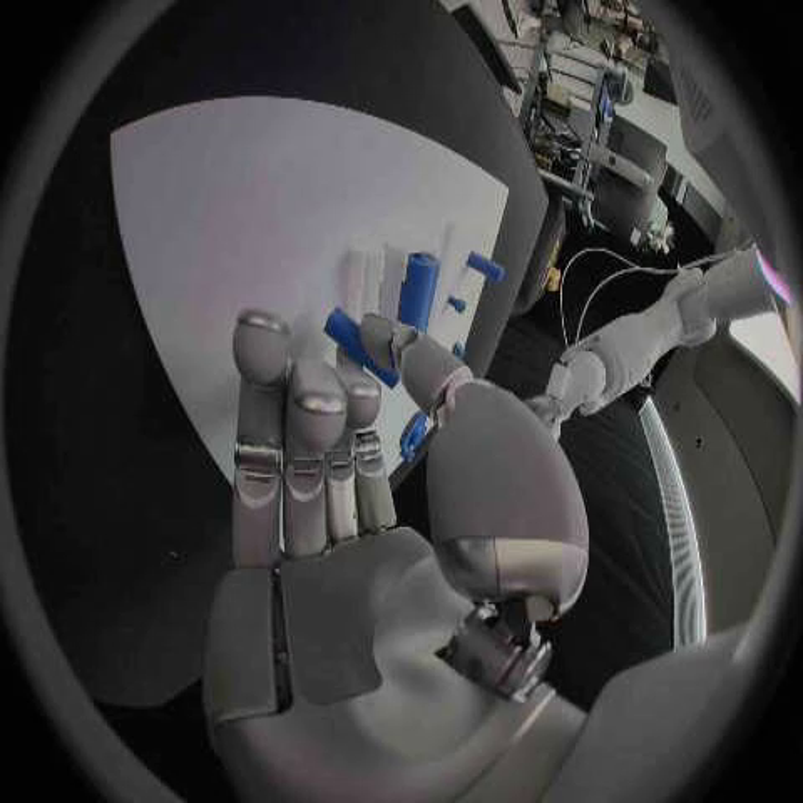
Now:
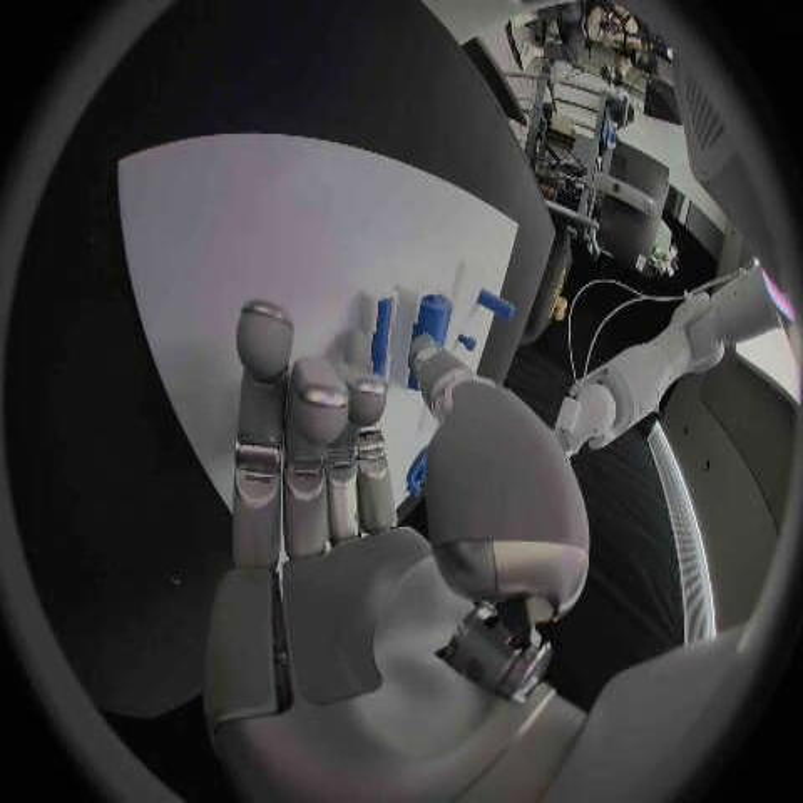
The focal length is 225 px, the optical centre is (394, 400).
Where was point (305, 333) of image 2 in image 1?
[295, 292]
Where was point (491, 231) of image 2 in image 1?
[481, 195]
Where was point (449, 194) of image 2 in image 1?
[437, 156]
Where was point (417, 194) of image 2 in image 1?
[405, 155]
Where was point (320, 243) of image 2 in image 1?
[308, 203]
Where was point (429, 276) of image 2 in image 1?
[416, 235]
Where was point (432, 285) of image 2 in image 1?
[419, 244]
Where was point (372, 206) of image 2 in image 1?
[360, 166]
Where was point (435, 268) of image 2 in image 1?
[424, 229]
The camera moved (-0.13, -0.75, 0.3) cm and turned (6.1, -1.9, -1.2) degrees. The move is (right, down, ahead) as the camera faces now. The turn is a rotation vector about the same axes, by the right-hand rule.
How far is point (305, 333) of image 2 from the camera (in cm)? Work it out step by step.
Match in image 1: (295, 292)
Lens distortion: too large to triangulate
Estimated depth: about 11.9 cm
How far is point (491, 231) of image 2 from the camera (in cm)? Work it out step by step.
Match in image 1: (481, 195)
Lens distortion: too large to triangulate
Estimated depth: about 22.0 cm
